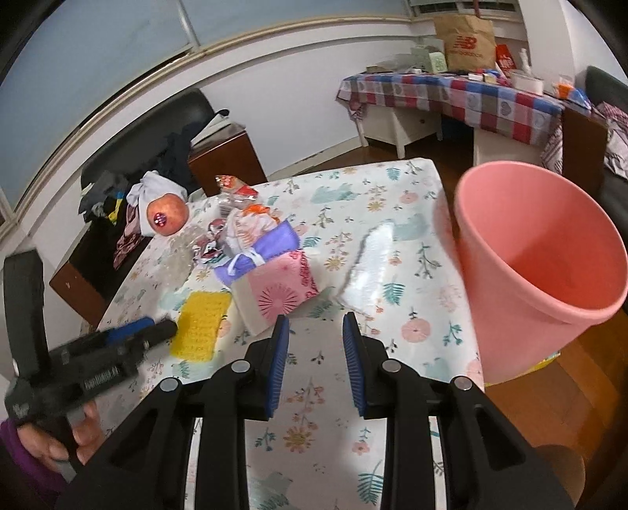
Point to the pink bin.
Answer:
[542, 251]

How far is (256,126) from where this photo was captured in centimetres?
124.5

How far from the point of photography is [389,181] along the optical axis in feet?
1.006

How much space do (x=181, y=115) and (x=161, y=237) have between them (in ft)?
2.723

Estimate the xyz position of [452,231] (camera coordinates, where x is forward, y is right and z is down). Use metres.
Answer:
(0.216, 0.139, -0.028)

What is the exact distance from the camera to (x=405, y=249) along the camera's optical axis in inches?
8.89

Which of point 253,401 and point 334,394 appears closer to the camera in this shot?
point 253,401

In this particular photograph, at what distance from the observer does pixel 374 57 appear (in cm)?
122.5

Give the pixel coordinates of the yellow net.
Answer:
(200, 330)

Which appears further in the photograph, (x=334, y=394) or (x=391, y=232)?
(x=391, y=232)

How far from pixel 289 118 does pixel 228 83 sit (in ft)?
1.461

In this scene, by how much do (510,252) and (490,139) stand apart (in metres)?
0.804

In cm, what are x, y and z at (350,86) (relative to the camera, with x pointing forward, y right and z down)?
(123.8, 22.4, -108.6)

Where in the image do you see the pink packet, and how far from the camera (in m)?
(281, 290), 0.199 m

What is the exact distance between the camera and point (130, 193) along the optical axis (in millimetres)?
732

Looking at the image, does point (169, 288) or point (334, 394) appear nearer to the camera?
point (334, 394)

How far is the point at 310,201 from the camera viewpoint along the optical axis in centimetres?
33.0

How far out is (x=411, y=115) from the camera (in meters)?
1.193

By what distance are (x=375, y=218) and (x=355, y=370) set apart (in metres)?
0.210

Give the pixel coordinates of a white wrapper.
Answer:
[369, 271]

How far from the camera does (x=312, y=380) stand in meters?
0.164

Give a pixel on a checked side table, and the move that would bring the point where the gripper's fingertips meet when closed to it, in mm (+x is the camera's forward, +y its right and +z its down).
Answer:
[451, 94], offset (591, 573, -725)
